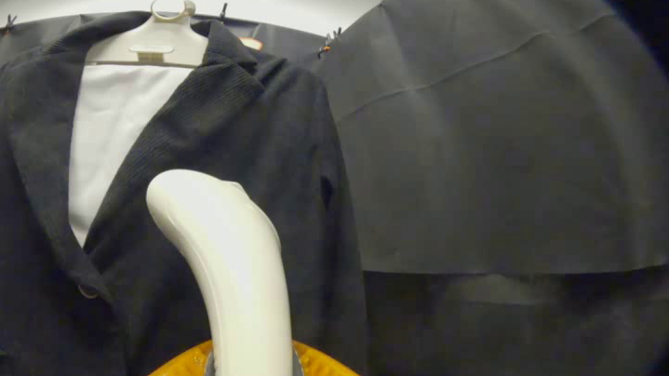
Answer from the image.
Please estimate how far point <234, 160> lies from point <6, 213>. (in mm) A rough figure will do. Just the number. 182
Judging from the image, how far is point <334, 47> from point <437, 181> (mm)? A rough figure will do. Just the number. 585
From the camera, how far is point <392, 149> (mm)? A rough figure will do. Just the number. 539
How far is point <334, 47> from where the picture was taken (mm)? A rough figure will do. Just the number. 792
